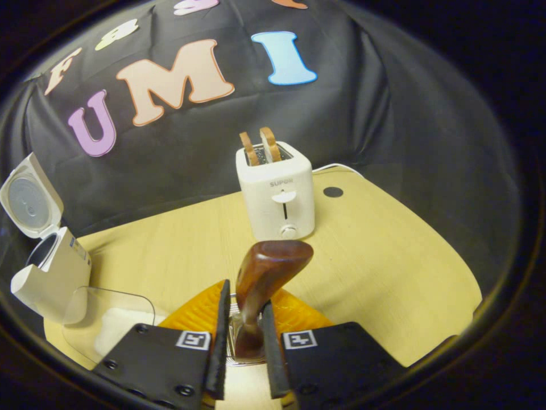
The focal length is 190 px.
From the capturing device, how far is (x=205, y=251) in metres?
0.357

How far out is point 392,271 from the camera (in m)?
0.250

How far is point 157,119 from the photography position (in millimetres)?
466

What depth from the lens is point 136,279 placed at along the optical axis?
286 millimetres

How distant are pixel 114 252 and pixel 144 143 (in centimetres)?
43.5

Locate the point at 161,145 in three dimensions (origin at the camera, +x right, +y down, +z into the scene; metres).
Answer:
(-0.380, -0.242, 0.519)

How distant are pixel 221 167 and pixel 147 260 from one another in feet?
1.396

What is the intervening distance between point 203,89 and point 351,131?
21.35 inches

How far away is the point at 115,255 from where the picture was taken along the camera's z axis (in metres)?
0.353

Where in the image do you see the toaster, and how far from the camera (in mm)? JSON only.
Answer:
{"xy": [274, 187], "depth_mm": 277}

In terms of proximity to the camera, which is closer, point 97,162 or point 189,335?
point 189,335

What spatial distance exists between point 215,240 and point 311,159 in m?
0.455

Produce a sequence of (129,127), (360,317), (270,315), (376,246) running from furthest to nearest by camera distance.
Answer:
(129,127), (376,246), (360,317), (270,315)

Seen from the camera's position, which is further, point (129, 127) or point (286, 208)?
point (129, 127)

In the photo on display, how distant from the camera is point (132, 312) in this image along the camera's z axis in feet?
0.685

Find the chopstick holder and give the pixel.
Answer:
[241, 357]

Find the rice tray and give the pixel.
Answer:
(110, 324)

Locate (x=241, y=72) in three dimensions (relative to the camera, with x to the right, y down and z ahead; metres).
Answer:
(-0.080, -0.497, 0.445)

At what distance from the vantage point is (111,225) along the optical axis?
60.1 centimetres

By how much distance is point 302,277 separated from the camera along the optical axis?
0.277m

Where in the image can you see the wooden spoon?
(263,284)
